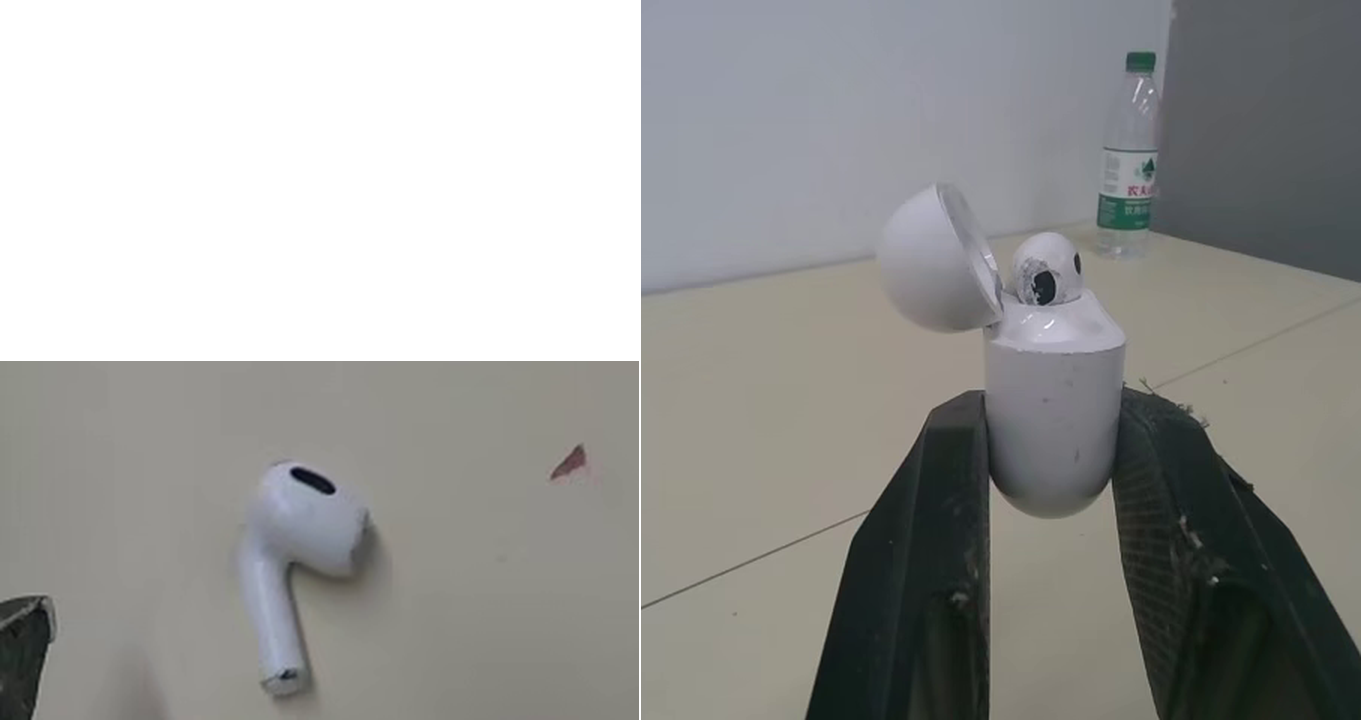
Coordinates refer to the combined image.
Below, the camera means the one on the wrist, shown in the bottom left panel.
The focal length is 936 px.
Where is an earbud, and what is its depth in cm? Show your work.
Location: (300, 517)
Edge pixels: (258, 656), (326, 476)
Size in the image = √((326 - 258)² + (656 - 476)²) = 192 px
Actual size ≈ 2.7 cm
Depth = focal length × actual size / size in the image = 936 × 2.7 / 192 = 13.2 cm
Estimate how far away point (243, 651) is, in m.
0.128
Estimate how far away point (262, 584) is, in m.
0.130
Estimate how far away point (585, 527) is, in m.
0.129
